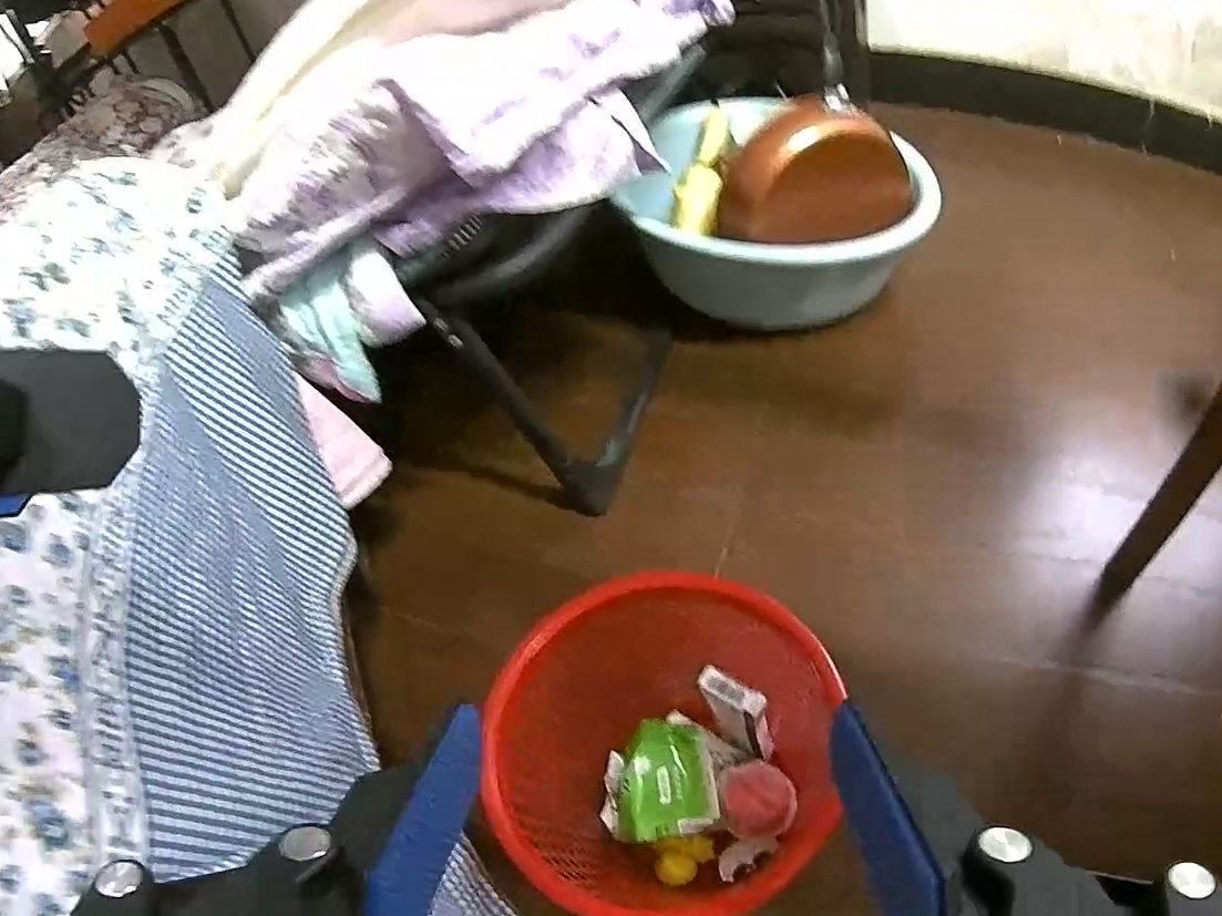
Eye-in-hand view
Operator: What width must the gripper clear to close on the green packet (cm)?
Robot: About 6.6 cm.
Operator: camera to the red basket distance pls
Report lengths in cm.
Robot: About 44.5 cm.
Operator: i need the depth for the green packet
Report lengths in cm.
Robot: About 44.0 cm.
